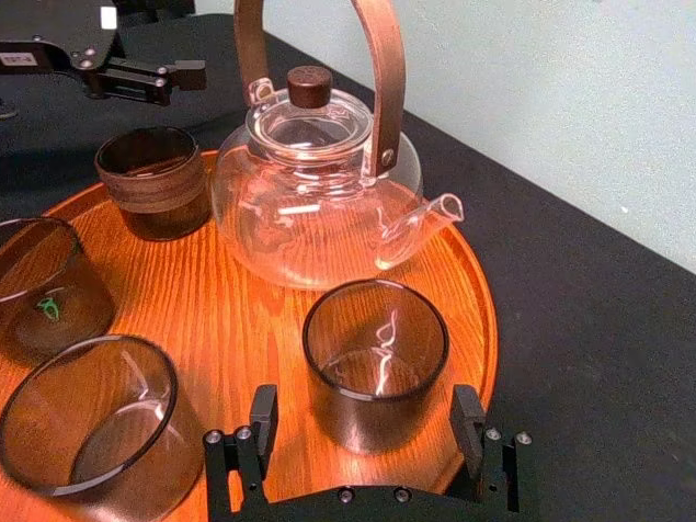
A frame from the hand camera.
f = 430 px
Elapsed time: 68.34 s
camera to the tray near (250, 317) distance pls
~10.9 inches.
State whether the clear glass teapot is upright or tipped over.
upright
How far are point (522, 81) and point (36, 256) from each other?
~15.2 inches.
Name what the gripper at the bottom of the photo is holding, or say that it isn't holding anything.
nothing; its jaws are open around a glass cup
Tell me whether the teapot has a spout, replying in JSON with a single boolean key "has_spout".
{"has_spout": true}
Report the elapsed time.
68.34 s
